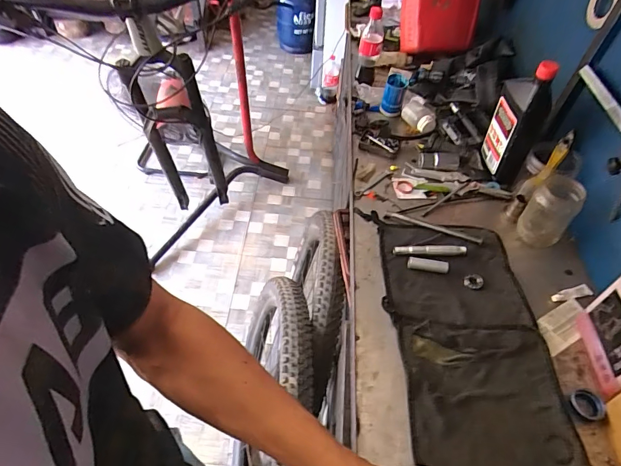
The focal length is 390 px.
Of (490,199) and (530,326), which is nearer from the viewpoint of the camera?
(530,326)

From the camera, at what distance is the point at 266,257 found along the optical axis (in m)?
1.671

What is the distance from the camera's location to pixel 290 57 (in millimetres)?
2600

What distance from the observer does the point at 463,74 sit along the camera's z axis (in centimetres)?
93.8

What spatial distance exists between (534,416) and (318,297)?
442mm

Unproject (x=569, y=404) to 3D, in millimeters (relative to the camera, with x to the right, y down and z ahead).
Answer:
(354, 235, 533)

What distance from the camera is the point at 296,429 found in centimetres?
35.5

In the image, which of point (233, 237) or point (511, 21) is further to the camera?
point (233, 237)

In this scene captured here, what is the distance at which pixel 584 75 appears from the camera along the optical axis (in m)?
0.677

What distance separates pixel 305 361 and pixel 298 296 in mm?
166

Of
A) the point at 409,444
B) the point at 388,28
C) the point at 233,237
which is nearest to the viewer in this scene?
the point at 409,444

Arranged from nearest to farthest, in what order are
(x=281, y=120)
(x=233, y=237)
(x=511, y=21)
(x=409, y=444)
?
1. (x=409, y=444)
2. (x=511, y=21)
3. (x=233, y=237)
4. (x=281, y=120)

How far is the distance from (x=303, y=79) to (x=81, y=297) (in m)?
2.487

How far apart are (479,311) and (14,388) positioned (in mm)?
587

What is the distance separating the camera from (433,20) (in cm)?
100.7

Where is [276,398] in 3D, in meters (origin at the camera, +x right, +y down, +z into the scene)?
(-0.031, 0.153, 0.367)

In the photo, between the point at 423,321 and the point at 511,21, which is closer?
the point at 423,321

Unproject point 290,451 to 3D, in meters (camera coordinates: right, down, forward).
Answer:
(-0.017, 0.193, 0.352)

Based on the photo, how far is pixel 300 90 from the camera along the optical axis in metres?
2.501

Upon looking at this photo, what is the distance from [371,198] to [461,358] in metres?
0.338

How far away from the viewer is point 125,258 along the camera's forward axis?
1.024 ft

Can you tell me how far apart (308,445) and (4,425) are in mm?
242

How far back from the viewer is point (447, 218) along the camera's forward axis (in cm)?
74.0
